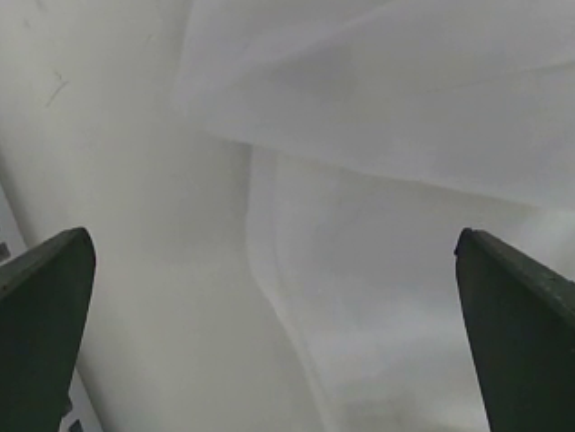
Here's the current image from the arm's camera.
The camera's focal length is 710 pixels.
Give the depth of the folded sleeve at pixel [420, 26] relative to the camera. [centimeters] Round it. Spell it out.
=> seventeen centimetres
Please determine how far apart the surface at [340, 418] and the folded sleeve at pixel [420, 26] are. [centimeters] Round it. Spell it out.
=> fourteen centimetres
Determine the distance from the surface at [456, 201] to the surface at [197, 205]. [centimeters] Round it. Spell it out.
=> nine centimetres
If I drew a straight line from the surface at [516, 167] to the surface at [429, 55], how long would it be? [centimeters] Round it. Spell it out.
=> three centimetres
